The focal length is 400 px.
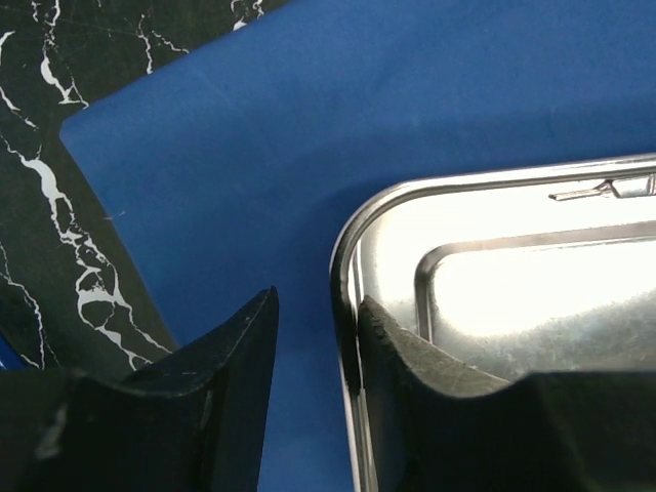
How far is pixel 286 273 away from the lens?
171 millimetres

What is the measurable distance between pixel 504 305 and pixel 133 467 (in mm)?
150

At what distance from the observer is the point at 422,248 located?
158 millimetres

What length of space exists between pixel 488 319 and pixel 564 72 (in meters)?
0.097

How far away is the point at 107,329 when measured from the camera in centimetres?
18.5

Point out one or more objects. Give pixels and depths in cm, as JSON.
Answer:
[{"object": "tray", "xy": [492, 257], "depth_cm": 15.7}]

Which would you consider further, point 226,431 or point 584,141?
point 584,141

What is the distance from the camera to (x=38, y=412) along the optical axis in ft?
0.104

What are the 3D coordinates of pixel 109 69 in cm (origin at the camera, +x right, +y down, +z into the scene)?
(-8.3, -7.0, 15.5)

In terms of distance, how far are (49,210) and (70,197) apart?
0.040ft

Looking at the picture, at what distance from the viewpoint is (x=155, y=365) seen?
0.080m

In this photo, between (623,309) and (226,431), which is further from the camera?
(623,309)

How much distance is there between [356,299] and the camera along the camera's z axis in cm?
15.5

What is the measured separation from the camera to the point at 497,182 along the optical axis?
14.9 centimetres

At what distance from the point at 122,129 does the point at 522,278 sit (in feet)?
0.561

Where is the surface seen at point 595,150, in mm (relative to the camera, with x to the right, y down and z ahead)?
(101, -36, 146)

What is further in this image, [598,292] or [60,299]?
[60,299]

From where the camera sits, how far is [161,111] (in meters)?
0.159
